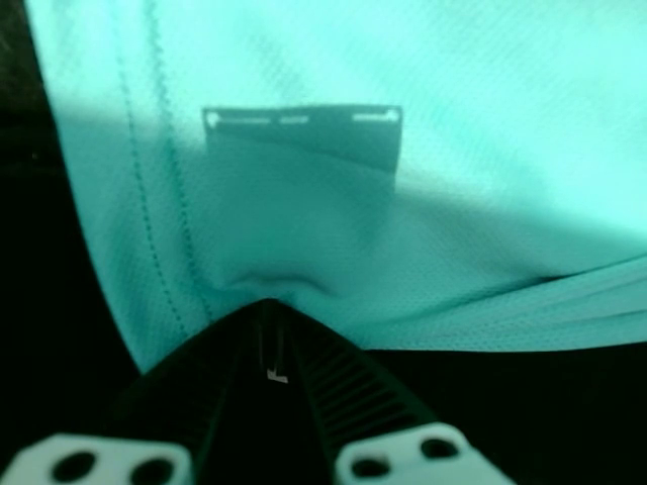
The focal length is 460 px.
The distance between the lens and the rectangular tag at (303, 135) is 11 cm.
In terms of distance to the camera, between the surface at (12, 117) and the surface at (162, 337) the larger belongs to the surface at (162, 337).
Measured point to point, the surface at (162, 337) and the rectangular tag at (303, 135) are 7 cm apart.
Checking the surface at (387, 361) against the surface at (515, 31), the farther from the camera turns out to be the surface at (387, 361).
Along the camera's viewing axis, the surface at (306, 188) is 11 cm out.
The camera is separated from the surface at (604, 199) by 12 cm.
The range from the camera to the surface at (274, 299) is 12 cm.
